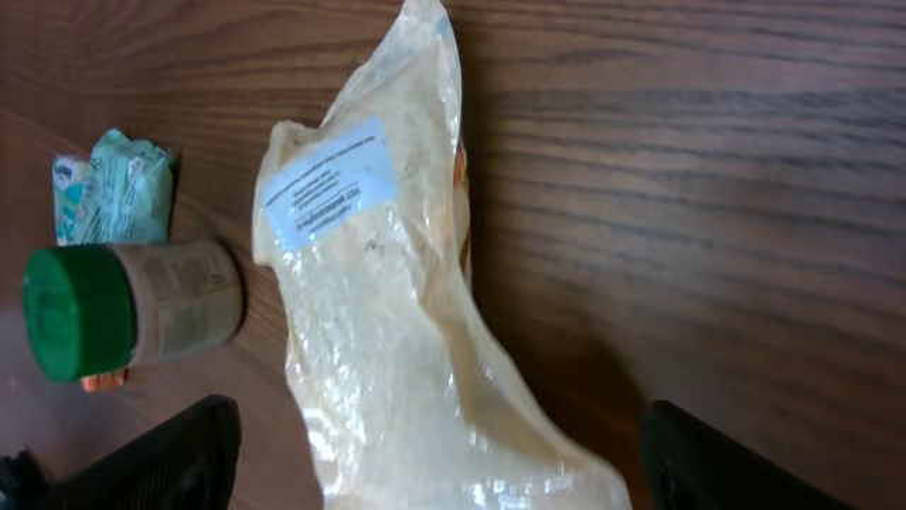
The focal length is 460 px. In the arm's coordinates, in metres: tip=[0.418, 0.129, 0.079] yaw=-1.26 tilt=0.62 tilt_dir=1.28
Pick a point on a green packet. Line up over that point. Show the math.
Green packet: at (111, 189)
Spot straight below the gripper: (569, 328)
Offset right in the picture ≈ -0.303 m
Offset up in the picture ≈ 0.055 m
Picture right, in the arm's axes = (cos(yaw), sin(yaw)) = (cos(-1.26), sin(-1.26)) = (0.306, -0.952)
Picture up, in the arm's axes = (-sin(yaw), cos(yaw)) = (0.952, 0.306)
Move = offset right × picture right + offset up × picture up = -0.303 × (0.306, -0.952) + 0.055 × (0.952, 0.306) = (-0.040, 0.305) m
New position = tip + move = (0.418, 0.129) + (-0.040, 0.305) = (0.378, 0.434) m
Length of the move = √((-0.040)² + 0.305²) = 0.308 m
Lined up already (within 0.02 m)? 0.308 ≥ 0.02, so no
